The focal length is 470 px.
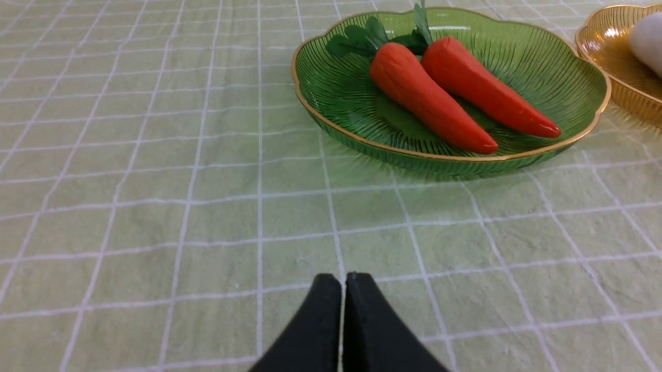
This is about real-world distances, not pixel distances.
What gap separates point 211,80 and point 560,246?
328mm

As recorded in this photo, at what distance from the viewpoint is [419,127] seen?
1.242 feet

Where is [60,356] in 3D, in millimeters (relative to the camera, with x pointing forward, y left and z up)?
(233, 135, -82)

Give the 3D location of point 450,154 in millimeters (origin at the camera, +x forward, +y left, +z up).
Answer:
(352, -88, 29)

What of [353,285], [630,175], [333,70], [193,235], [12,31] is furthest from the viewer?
[12,31]

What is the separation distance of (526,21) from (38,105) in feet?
1.682

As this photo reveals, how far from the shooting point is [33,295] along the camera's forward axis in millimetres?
260

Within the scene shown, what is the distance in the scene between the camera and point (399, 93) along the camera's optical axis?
0.385 meters

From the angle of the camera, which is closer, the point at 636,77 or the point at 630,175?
the point at 630,175

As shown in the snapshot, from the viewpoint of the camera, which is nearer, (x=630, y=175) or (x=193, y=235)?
(x=193, y=235)

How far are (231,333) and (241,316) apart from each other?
11mm

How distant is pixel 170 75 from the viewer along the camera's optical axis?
45.1 centimetres

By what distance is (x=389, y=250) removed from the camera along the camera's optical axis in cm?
28.3

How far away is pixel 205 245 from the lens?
0.939ft

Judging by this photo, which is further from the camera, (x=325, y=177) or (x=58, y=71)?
(x=58, y=71)

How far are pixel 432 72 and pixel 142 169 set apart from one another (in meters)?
0.251

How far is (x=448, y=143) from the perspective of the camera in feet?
1.168

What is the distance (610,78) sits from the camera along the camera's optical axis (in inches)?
14.40

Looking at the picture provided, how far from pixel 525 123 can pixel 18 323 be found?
1.154 ft

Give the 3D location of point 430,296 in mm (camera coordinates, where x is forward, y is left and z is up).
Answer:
(258, -53, -58)

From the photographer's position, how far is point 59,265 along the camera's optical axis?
0.902ft

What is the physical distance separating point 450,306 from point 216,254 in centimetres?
13.9

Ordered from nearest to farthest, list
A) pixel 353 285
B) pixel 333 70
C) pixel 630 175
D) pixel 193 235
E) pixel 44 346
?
pixel 353 285
pixel 44 346
pixel 193 235
pixel 630 175
pixel 333 70
